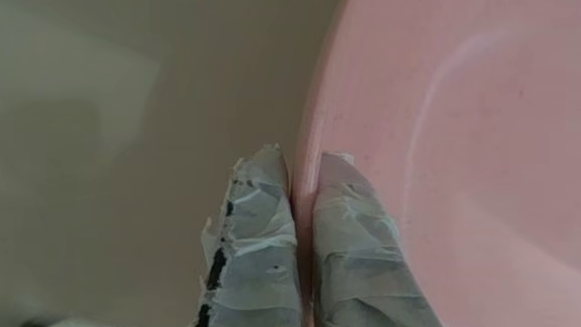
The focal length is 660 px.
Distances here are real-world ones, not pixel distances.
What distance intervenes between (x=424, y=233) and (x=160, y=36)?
9.6cm

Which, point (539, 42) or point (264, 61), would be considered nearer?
point (539, 42)

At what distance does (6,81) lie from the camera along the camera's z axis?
0.183 metres

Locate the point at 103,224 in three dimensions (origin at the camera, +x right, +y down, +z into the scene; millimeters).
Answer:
(-56, 18, 193)

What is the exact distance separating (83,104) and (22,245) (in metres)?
0.045

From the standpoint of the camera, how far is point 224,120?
206 mm

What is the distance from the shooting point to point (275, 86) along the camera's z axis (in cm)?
21.2

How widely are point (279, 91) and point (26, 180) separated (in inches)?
3.22

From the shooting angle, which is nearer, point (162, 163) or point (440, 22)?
point (440, 22)

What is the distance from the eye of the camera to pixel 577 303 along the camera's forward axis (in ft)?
0.637

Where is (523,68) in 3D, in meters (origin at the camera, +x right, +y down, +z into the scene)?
(0.060, -0.024, 0.176)

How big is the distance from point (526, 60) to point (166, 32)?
0.101 m

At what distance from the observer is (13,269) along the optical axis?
0.183m

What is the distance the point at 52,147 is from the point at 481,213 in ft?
0.397

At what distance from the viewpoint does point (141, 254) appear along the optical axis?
7.75 inches

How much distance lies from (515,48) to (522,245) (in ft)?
0.175

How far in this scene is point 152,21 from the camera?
0.646 ft

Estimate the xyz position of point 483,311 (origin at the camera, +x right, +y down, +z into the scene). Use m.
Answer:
(0.052, 0.041, 0.181)

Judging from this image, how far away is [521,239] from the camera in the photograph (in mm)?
184

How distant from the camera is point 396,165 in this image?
16.3 centimetres
